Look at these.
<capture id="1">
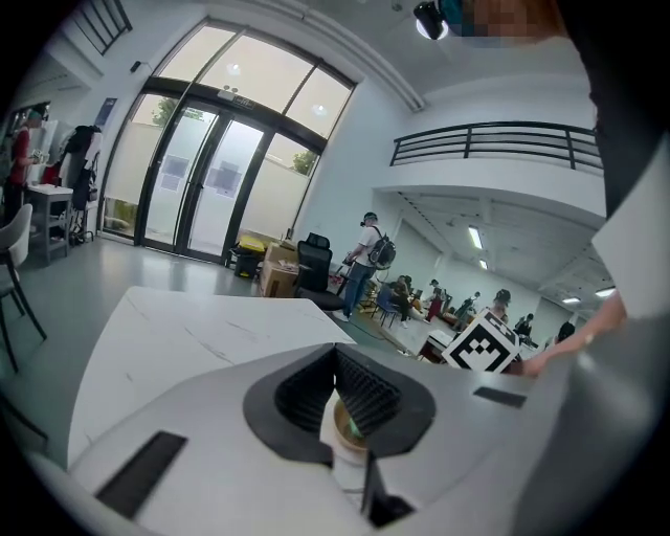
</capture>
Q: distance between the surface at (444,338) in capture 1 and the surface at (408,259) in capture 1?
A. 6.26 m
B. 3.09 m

B

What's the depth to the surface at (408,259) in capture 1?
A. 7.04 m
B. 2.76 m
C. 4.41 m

C

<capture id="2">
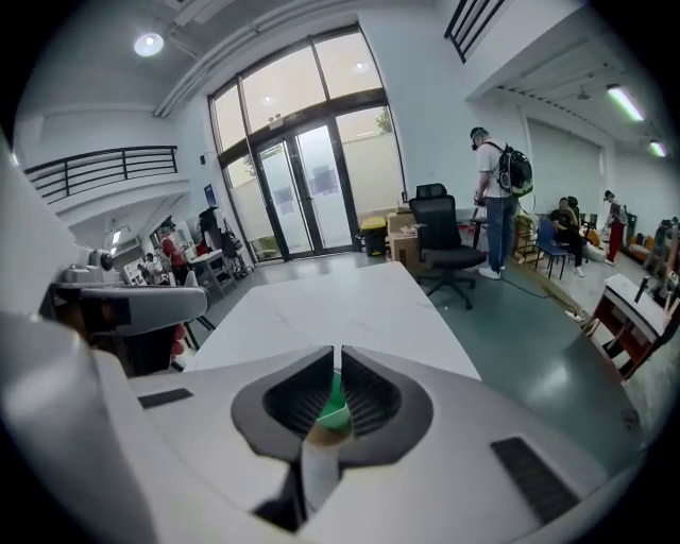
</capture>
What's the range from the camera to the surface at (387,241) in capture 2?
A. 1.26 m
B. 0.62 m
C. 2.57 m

C

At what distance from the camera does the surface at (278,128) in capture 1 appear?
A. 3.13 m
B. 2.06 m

B

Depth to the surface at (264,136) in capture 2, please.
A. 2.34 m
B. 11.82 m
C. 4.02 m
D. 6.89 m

A

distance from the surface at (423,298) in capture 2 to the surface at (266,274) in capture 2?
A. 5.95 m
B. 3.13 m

B

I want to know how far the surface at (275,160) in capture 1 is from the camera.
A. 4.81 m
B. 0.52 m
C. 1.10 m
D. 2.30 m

D

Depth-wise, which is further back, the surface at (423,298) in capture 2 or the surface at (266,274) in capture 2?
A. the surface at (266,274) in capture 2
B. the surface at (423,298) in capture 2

A

